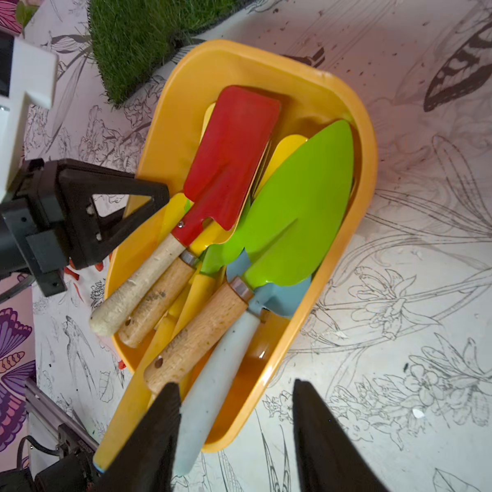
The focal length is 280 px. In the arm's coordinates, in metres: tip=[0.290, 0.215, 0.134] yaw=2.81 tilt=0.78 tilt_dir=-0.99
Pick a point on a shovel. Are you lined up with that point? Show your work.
Shovel: at (285, 233)
Going straight down, the gripper lands at: (349, 317)
Error right in the image ≈ -0.024 m
Error up in the image ≈ 0.055 m
Image right, in the arm's axes = (cos(yaw), sin(yaw)) = (cos(2.81), sin(2.81)) = (-0.946, 0.326)
Image up, in the arm's axes = (-sin(yaw), cos(yaw)) = (-0.326, -0.946)
Move = error right × image right + error up × image up = -0.024 × (-0.946, 0.326) + 0.055 × (-0.326, -0.946) = (0.005, -0.060) m
New position = tip + move = (0.290, 0.215) + (0.005, -0.060) = (0.295, 0.155) m
Length of the move = √(0.005² + (-0.060)²) = 0.060 m
Lined up (within 0.02 m)? 0.060 ≥ 0.02, so no
